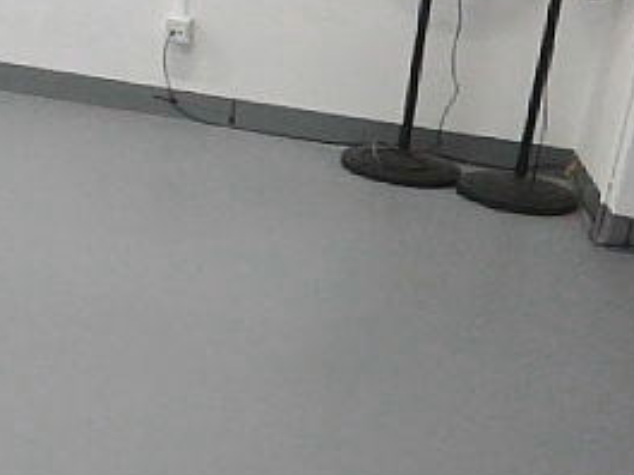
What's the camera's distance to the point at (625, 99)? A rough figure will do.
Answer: Around 331 centimeters.
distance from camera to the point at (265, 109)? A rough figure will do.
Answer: 406 centimeters.
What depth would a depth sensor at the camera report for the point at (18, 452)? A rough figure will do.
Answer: Around 190 centimeters.
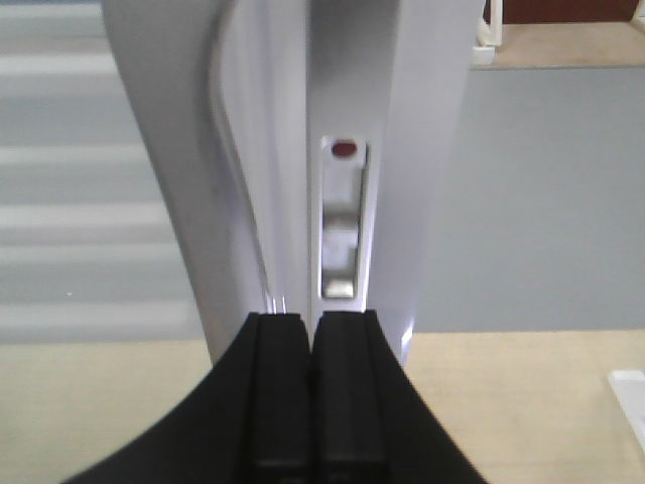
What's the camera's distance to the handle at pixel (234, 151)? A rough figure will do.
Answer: Around 15 centimeters.
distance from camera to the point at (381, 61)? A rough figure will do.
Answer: 14 centimeters.
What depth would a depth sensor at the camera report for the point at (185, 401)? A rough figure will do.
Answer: Around 8 centimeters.
